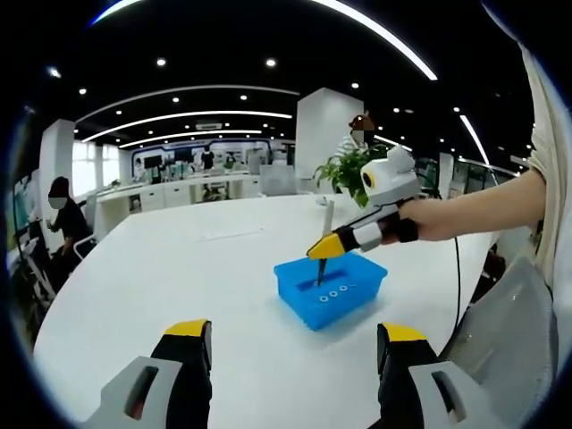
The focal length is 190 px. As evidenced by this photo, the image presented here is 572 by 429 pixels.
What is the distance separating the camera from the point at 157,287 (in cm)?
29.8

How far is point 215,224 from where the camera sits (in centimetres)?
66.7

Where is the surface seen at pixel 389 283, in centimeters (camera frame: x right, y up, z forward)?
(19.8, -11.0, 36.0)

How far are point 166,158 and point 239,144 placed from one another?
7.345 feet

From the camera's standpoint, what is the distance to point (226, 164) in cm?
471.1

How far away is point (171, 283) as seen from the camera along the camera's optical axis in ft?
1.040

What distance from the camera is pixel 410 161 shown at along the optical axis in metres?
0.208

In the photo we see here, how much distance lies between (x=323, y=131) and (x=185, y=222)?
2.858 metres

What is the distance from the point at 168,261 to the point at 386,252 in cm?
59.5

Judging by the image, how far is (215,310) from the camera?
0.890 feet

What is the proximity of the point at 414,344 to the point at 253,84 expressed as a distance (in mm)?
4177

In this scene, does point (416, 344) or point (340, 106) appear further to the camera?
point (340, 106)

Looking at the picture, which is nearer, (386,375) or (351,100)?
(386,375)

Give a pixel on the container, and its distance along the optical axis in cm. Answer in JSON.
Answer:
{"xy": [357, 268], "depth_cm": 36.5}

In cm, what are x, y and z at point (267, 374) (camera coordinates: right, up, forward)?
(-3.5, -16.9, 17.6)

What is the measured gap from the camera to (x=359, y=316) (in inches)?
10.82

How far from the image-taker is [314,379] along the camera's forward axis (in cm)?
17.3

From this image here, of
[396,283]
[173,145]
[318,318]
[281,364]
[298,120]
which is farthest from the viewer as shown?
[173,145]
